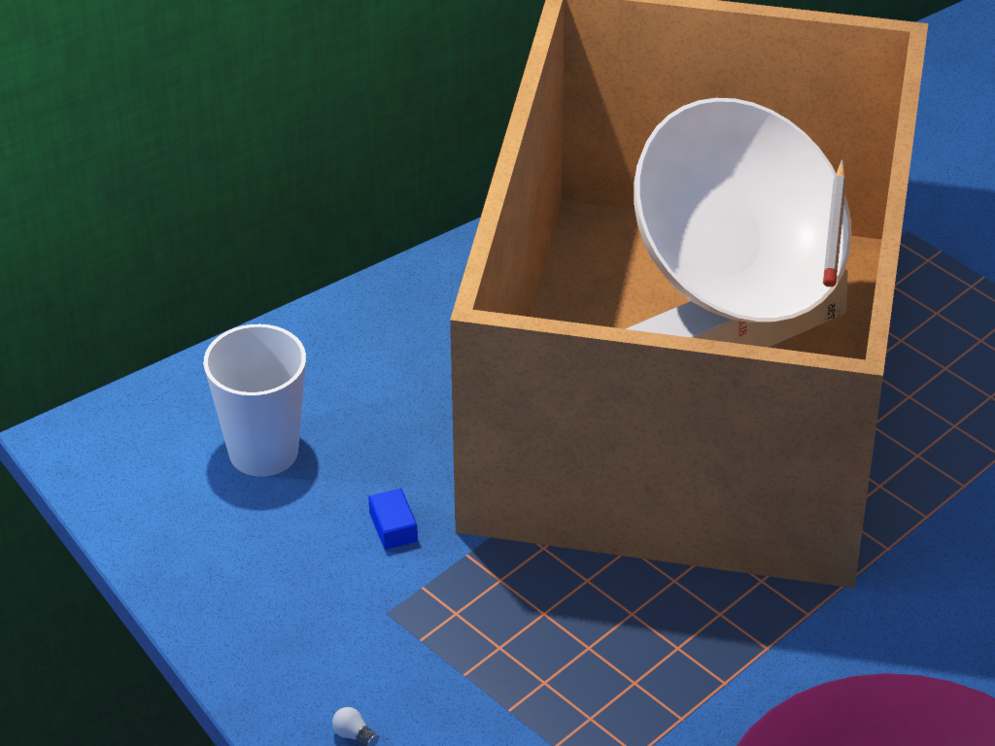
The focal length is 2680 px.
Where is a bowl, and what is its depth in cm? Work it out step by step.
Position in the image: (738, 210)
Edge pixels: (656, 126), (826, 297)
Size in the image = √((826 − 656)² + (297 − 126)²) = 241 px
Physical size ≈ 18.3 cm
Distance = focal length × physical size ÷ size in the image = 2680 × 18.3 ÷ 241 = 203.5 cm
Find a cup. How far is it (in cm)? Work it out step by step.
Position in the image: (257, 395)
Edge pixels: (255, 324), (255, 475)
Size in the image = 475 − 324 = 151 px
Physical size ≈ 11.6 cm
Distance = focal length × physical size ÷ size in the image = 2680 × 11.6 ÷ 151 = 205.9 cm
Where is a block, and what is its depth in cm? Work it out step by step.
Position in the image: (393, 519)
Edge pixels: (382, 492), (404, 544)
Size in the image = √((404 − 382)² + (544 − 492)²) = 56 px
Physical size ≈ 4.4 cm
Distance = focal length × physical size ÷ size in the image = 2680 × 4.4 ÷ 56 = 210.6 cm
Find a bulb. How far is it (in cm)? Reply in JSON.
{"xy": [354, 727], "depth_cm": 186.4}
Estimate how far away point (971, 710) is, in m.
1.870
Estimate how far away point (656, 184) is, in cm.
205.0
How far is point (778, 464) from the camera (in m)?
1.900
